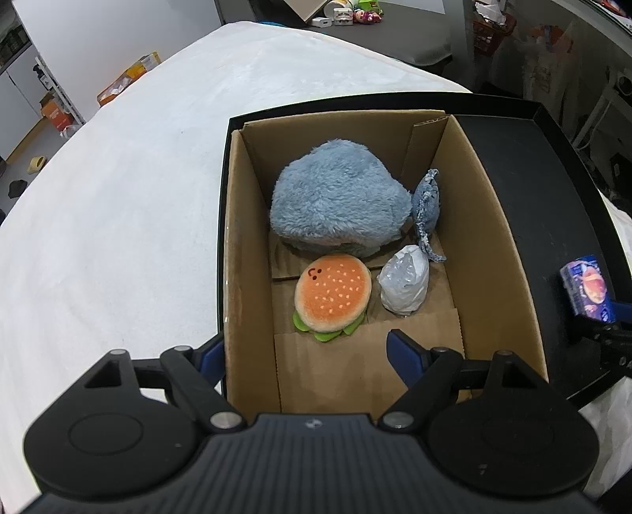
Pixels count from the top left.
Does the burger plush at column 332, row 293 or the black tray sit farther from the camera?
The black tray.

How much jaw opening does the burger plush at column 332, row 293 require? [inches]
About 2.0 inches.

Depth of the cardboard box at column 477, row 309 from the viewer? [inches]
About 6.9 inches.

